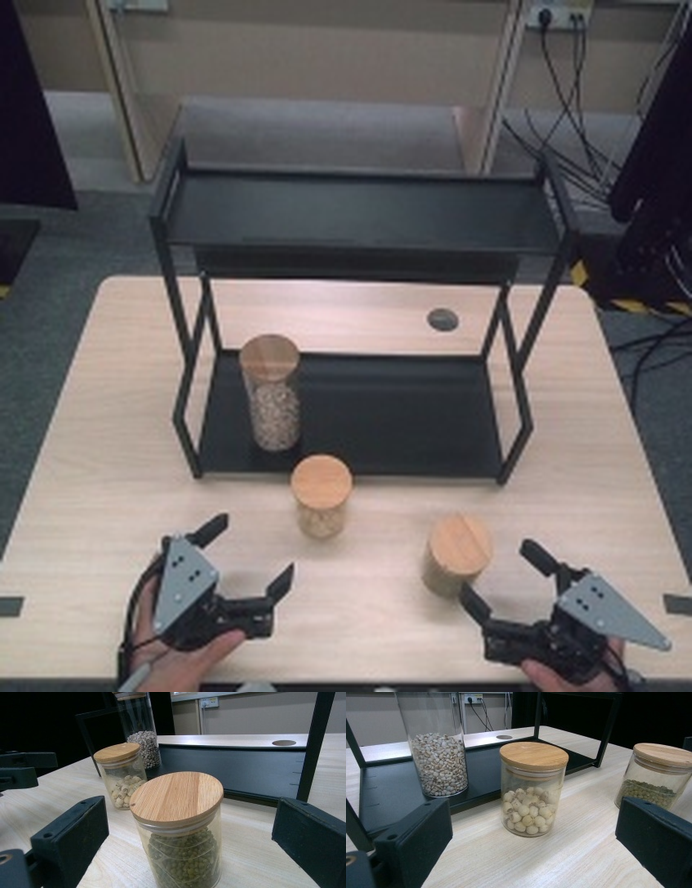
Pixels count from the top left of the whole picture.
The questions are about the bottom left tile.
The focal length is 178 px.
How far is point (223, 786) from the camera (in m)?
0.296
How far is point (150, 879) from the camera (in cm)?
17.9
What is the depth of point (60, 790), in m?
0.387
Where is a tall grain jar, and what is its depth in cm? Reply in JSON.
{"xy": [140, 732], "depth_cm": 36.8}
